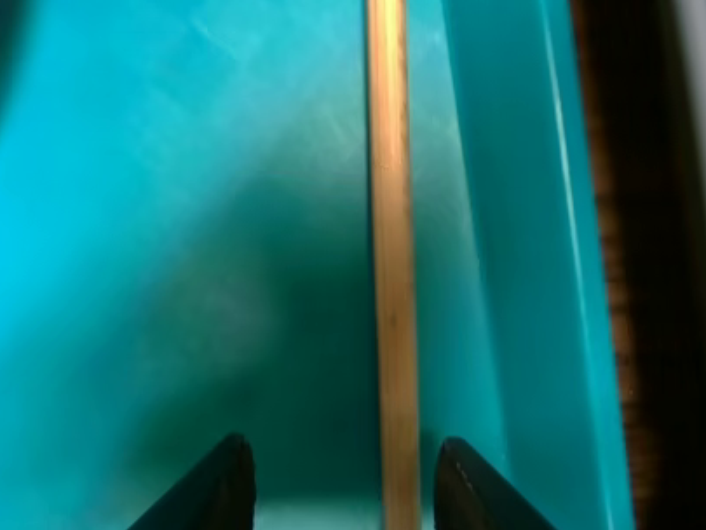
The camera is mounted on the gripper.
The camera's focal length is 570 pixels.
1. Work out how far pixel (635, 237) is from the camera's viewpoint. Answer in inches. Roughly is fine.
4 inches
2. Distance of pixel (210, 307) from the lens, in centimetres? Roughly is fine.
11 centimetres
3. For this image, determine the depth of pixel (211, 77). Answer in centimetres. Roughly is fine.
10 centimetres
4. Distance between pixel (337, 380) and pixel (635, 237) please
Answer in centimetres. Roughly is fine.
6 centimetres
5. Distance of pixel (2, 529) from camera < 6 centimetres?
no
